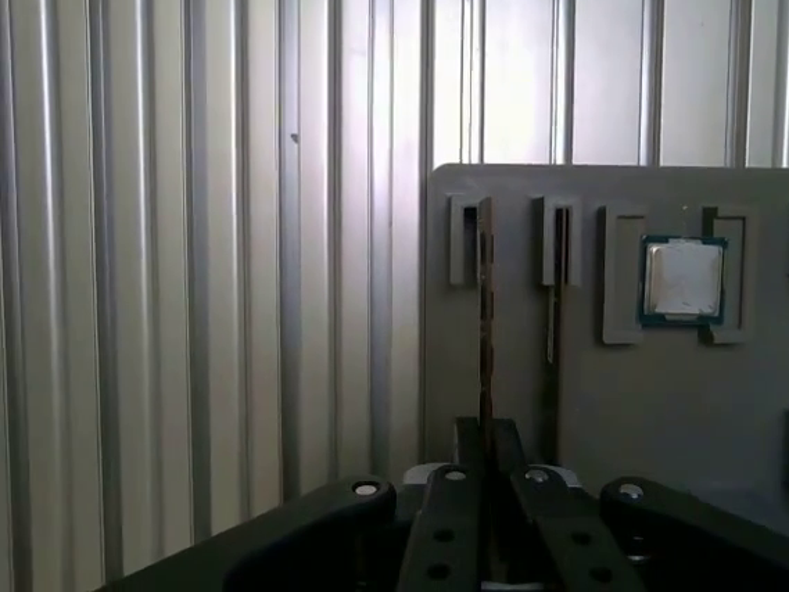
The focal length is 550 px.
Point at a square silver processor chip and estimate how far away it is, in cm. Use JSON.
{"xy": [682, 280], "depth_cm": 22.4}
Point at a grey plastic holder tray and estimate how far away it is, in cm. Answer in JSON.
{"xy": [680, 405], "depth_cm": 23.9}
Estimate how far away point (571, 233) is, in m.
0.212
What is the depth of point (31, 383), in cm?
23.7
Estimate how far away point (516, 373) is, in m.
0.236
